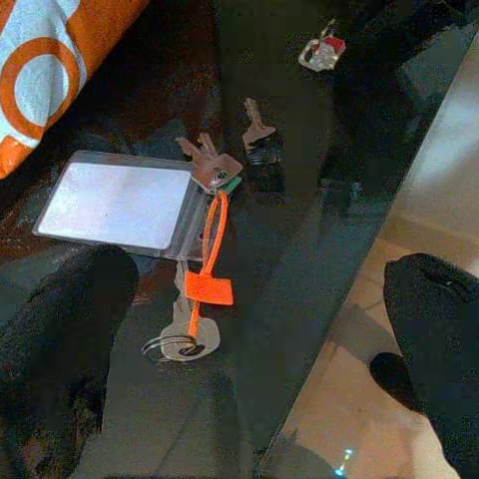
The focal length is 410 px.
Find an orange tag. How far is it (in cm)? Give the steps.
Pixel: (203, 288)
Edges: (185, 284), (232, 294)
Size in pixels = sqrt((232 - 185)^2 + (294 - 284)^2) = 48 px
Actual size ≈ 2.3 cm
Depth = focal length * actual size / size in pixels = 410 * 2.3 / 48 = 19.6 cm
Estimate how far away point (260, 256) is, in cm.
21.2
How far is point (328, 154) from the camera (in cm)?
23.4
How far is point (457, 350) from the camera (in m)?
0.07
